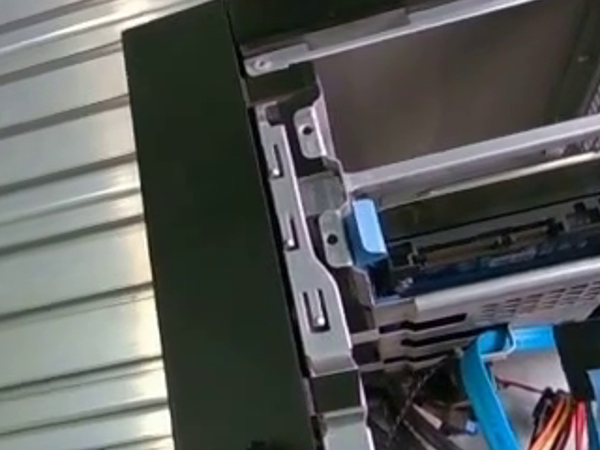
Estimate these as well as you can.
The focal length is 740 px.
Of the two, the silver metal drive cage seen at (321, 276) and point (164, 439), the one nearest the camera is the silver metal drive cage seen at (321, 276).
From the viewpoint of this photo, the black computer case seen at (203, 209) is 8 inches away.
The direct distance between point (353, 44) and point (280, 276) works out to 3 inches.
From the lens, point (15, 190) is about 17 inches away.
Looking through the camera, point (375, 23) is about 9 inches away.
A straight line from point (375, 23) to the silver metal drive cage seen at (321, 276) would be 3 inches long.
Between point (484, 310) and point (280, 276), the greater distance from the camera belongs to point (484, 310).
